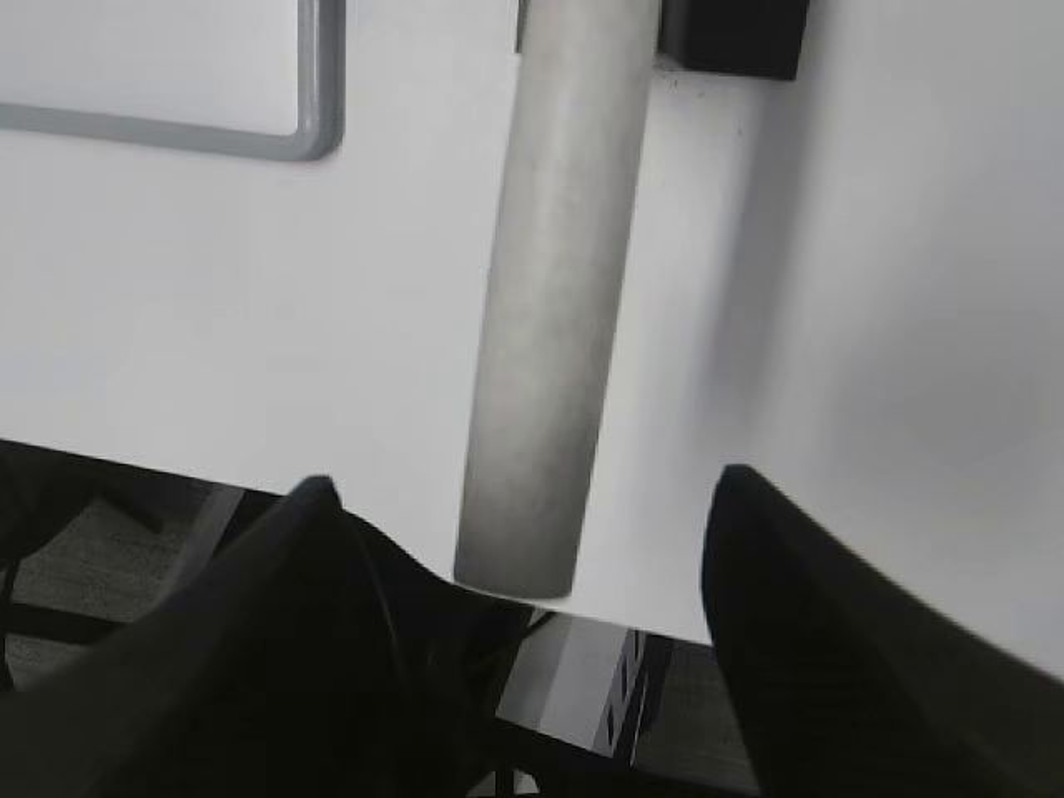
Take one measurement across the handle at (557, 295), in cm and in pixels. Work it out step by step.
Actual size ≈ 1.9 cm
Opposite edges: (488, 286), (620, 304)
Size in pixels = sqrt((620 - 488)^2 + (304 - 286)^2) = 133 px
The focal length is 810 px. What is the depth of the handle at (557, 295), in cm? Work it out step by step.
Distance = focal length * actual size / size in pixels = 810 * 1.9 / 133 = 11.6 cm
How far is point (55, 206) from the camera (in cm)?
28.8
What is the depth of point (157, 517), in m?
1.136
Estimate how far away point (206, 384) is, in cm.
29.9
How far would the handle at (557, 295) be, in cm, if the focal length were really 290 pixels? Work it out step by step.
Distance = focal length * actual size / size in pixels = 290 * 1.9 / 133 = 4.1 cm
